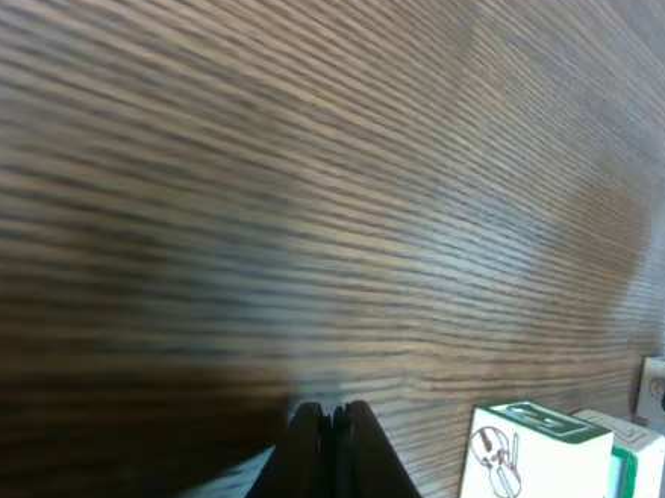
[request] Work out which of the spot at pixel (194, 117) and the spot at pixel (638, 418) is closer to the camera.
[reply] spot at pixel (194, 117)
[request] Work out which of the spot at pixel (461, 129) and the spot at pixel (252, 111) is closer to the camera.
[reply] spot at pixel (252, 111)
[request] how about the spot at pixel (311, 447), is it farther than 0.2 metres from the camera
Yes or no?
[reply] no
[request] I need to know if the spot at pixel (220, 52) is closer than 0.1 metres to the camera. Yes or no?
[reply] yes
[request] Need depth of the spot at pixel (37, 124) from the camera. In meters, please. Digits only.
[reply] 0.066
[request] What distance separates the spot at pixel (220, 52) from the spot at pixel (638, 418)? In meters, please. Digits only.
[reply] 0.270
